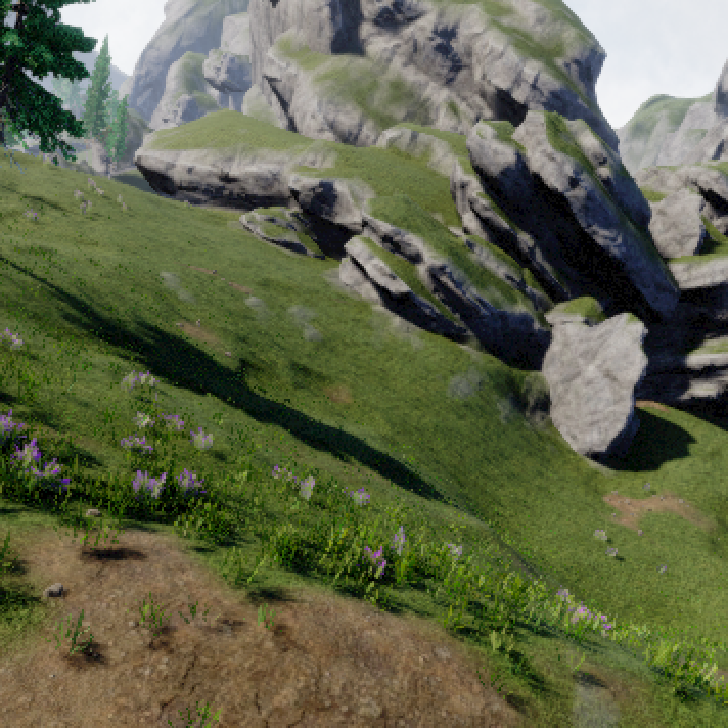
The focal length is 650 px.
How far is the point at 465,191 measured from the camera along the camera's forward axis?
160 ft

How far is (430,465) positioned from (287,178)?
31.3 meters

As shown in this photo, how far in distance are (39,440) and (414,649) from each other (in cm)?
879

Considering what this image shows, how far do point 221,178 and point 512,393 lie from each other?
29.9 m

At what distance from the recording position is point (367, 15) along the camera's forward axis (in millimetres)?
72119

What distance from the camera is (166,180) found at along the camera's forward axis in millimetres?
57492

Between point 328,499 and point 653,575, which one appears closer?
point 328,499

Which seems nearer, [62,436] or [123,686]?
[123,686]

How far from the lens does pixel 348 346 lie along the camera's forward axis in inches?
1475

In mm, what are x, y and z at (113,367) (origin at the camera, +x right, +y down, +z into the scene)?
(-8137, 202, 21818)

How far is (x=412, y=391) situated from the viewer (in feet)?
119

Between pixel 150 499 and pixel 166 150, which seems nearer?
pixel 150 499

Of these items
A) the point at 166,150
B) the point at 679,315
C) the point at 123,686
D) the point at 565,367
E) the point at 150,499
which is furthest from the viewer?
the point at 166,150

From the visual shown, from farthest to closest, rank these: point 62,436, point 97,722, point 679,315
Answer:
point 679,315, point 62,436, point 97,722

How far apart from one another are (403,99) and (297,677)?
6841 centimetres

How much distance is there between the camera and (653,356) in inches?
1863

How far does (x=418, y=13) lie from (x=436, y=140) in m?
19.0

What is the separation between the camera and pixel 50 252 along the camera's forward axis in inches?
1134

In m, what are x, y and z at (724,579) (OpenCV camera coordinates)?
(17.23, 10.32, 29.63)

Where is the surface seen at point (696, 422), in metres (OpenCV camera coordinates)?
(23.13, 4.16, 44.34)

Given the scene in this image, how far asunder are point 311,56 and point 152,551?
236ft

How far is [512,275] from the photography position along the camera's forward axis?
45.6 m

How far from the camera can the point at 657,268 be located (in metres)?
45.4
